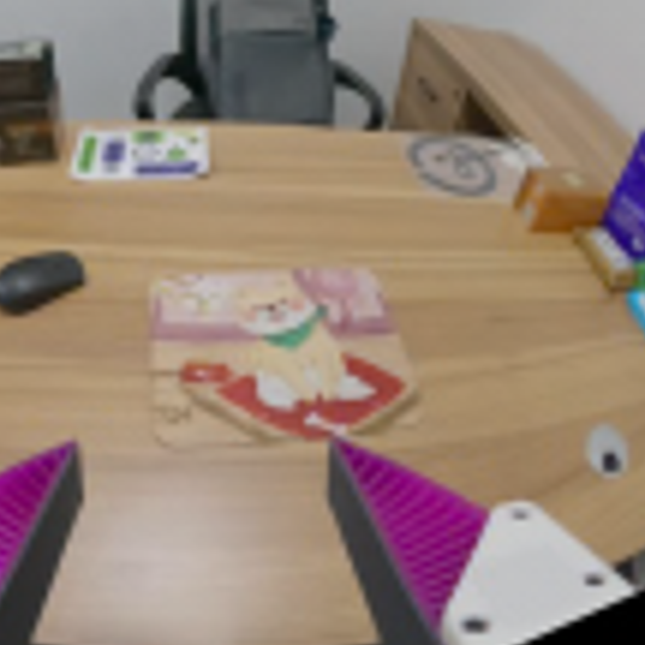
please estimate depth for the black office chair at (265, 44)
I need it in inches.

47.5in.

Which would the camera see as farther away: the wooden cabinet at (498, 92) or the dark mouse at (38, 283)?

The wooden cabinet.

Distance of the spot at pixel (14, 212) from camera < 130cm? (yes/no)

Yes.

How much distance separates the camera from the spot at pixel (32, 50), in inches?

21.1in.

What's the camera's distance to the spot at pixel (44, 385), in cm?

44.0cm.

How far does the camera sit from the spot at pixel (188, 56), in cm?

128.8cm.

